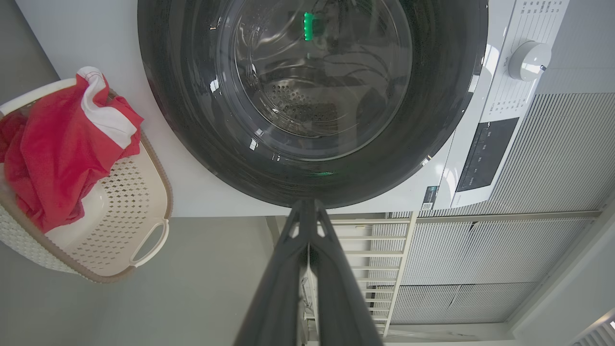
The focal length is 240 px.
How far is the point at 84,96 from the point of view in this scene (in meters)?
0.312

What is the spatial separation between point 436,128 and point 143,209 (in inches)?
23.27

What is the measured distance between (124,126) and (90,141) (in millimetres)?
50

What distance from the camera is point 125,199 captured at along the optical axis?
18.69 inches

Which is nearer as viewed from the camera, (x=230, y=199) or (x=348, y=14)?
(x=348, y=14)

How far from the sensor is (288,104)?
445 mm

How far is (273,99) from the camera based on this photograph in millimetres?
442

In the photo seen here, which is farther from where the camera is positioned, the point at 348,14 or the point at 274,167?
the point at 274,167

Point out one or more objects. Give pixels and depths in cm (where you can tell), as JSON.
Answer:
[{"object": "door", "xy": [308, 96], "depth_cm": 43.5}, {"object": "white dial", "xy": [528, 60]}]

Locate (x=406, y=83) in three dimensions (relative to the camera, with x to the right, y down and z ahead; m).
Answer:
(0.159, -0.167, 0.374)

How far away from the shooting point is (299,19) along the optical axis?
368mm

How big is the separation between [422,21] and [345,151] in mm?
231

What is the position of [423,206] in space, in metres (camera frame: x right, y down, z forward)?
(0.258, 0.044, 0.522)

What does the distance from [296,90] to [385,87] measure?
0.517 feet

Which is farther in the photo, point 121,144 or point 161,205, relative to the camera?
point 161,205

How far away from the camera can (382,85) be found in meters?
0.405

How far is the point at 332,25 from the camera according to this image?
0.368 meters

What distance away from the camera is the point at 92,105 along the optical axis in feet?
1.078
